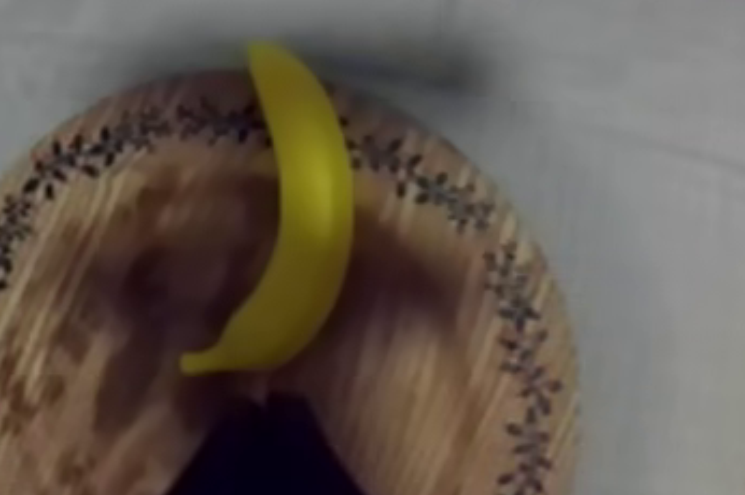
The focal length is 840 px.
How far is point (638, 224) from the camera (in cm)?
36.5
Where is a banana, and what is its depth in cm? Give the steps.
Location: (276, 321)
Edge pixels: (252, 369), (315, 77)
Apparent span = √((315 - 252)² + (369 - 77)²) = 299 px
Real span ≈ 12.8 cm
Depth = focal length × real span / apparent span = 840 × 12.8 / 299 = 36.0 cm
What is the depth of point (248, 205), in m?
0.377
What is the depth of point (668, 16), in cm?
36.8
